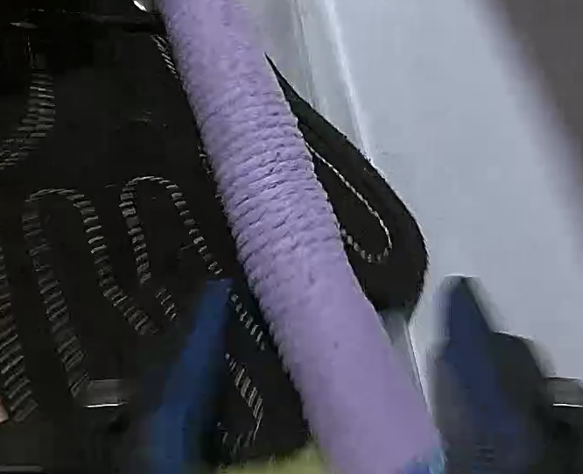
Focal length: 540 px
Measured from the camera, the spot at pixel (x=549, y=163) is 13.1 centimetres away.
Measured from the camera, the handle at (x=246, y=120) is 16.3 centimetres away.
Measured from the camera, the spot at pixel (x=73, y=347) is 13.9 centimetres away.
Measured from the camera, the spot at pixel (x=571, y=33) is 12.2 centimetres away.
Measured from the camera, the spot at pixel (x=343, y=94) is 24.2 centimetres away.
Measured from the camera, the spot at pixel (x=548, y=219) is 13.1 centimetres away.
